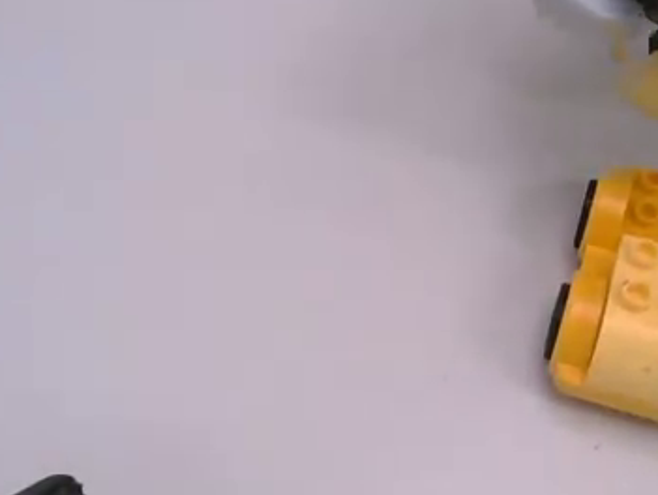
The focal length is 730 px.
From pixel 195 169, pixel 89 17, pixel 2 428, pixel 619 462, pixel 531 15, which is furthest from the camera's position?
pixel 89 17

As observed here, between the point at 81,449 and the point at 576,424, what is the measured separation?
16.2 centimetres

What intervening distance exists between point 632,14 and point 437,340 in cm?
12.5

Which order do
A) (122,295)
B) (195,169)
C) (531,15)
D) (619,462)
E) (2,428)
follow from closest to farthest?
(619,462) < (2,428) < (122,295) < (195,169) < (531,15)

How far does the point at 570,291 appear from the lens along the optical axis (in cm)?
22.8

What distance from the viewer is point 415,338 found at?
258 mm

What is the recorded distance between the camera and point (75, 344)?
0.901ft

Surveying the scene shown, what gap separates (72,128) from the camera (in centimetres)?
33.7

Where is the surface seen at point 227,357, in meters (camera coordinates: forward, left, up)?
(0.264, 0.034, -0.038)

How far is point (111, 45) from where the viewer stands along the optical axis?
14.46 inches

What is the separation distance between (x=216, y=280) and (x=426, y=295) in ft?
0.258

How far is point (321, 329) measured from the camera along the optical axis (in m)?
0.266

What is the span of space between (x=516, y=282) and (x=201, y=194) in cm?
13.2

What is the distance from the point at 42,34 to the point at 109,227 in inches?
5.19

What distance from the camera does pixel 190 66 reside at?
1.158ft

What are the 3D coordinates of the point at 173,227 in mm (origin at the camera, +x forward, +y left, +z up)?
(299, 60, 8)

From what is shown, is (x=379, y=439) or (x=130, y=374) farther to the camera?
(x=130, y=374)

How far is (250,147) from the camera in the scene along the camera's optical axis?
31.9 centimetres

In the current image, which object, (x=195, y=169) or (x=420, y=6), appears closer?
(x=195, y=169)

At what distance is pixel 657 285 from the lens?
21.3 cm

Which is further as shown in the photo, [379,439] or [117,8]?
[117,8]

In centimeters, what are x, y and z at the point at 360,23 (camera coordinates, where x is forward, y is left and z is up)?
(35.9, -1.6, 10.9)

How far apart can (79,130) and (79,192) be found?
0.036 meters
